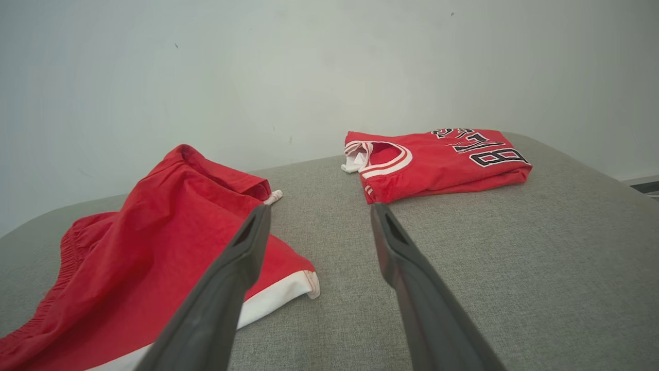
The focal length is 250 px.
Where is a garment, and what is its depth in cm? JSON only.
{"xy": [445, 160], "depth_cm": 29.7}
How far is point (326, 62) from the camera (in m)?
0.513
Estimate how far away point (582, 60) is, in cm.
50.3
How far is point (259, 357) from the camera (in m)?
0.172
